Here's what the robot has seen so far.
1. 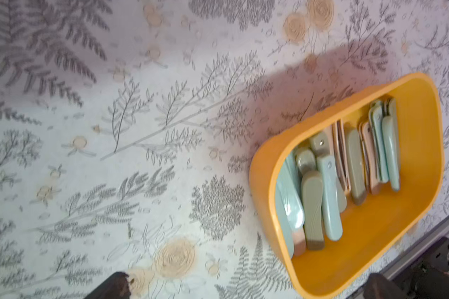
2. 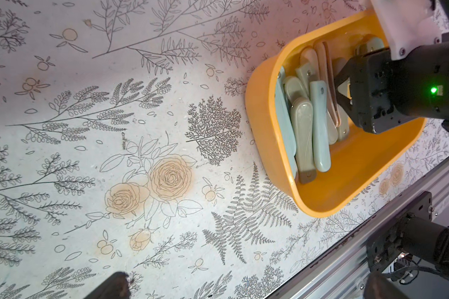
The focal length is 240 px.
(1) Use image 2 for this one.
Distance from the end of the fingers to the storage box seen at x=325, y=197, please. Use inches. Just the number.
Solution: 7.2
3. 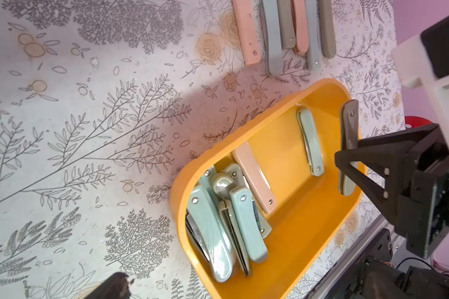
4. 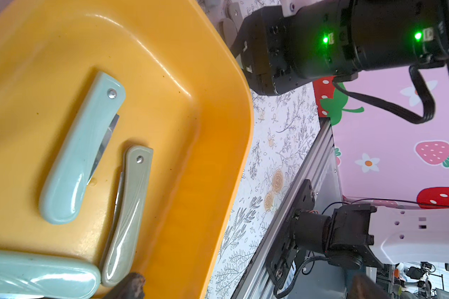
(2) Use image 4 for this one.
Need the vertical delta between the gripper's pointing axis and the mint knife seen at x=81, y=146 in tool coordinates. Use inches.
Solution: 0.7 up
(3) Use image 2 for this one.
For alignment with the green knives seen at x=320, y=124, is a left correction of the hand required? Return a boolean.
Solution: false
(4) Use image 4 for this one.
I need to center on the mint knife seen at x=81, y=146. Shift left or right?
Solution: left
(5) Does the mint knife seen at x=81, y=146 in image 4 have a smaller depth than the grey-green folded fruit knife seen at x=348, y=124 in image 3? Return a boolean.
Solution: true
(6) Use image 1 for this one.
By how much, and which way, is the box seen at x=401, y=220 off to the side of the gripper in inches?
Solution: 7.2 right
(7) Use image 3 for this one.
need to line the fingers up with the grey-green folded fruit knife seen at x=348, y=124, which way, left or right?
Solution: right
